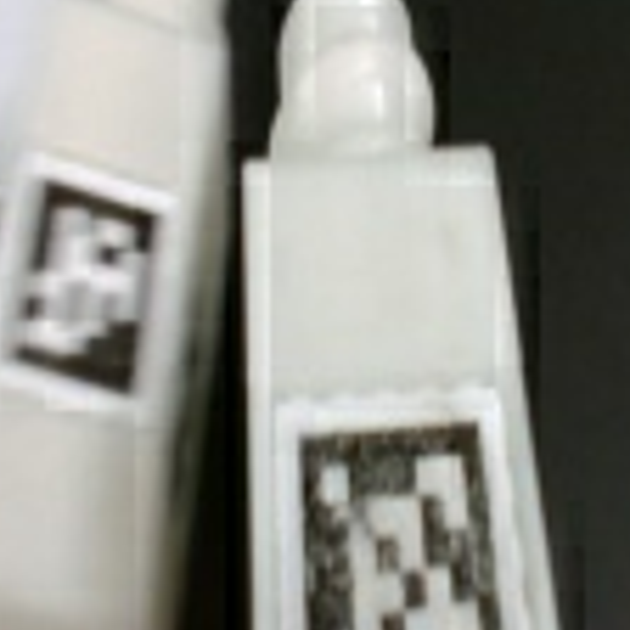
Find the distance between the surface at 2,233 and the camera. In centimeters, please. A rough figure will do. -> Depth: 14 centimeters.
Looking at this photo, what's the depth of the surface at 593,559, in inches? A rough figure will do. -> Roughly 6 inches from the viewpoint.
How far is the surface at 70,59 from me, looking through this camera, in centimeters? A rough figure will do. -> Looks like 15 centimeters.
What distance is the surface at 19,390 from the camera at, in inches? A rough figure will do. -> About 5 inches.
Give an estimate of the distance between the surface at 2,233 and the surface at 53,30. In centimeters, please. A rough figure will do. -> approx 2 centimeters
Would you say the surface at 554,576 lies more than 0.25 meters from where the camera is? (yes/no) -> No.
